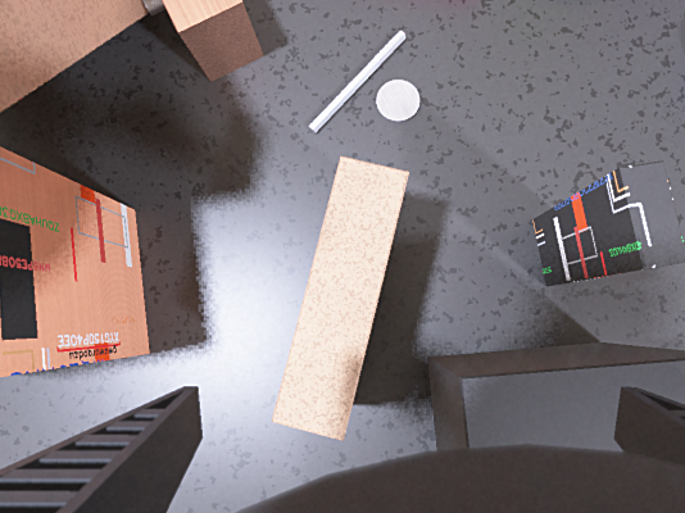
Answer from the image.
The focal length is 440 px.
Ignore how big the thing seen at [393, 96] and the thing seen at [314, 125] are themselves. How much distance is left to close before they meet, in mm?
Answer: 9 millimetres.
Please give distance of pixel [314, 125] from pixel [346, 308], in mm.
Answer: 126 millimetres.
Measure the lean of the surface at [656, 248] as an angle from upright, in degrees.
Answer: 90°.
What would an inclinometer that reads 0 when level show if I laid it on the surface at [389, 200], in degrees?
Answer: 0°.
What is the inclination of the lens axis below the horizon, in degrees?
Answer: 81°.
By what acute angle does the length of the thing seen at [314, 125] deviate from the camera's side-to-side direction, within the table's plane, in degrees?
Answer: 47°.
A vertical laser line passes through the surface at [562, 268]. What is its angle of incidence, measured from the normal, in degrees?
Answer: 90°.
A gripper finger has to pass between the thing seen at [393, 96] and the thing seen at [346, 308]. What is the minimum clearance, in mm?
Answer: 52 millimetres.
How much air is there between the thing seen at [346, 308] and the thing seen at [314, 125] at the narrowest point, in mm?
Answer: 44 millimetres.
